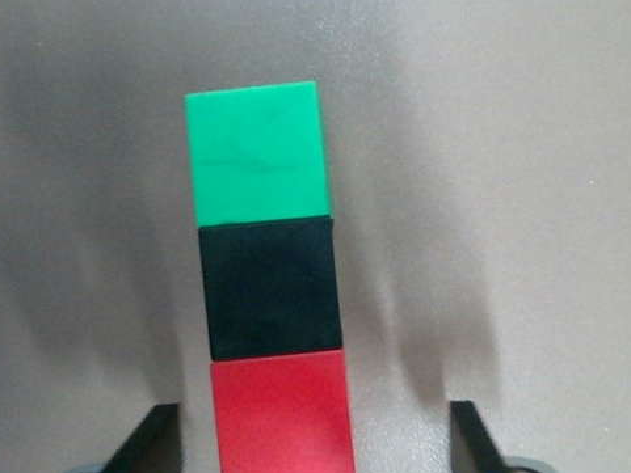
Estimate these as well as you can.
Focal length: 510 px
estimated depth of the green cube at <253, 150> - 13.1 centimeters.
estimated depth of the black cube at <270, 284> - 13.0 centimeters.
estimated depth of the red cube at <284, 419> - 12.8 centimeters.
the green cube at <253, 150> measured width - 3.4 centimeters.
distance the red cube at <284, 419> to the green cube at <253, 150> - 6.9 centimeters.
